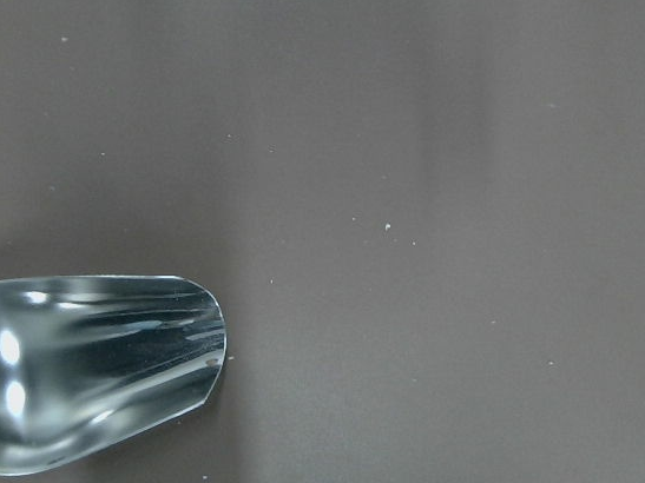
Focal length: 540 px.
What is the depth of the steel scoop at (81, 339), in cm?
28.3
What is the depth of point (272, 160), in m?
0.299
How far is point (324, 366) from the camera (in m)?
0.309
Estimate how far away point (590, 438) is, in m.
0.312
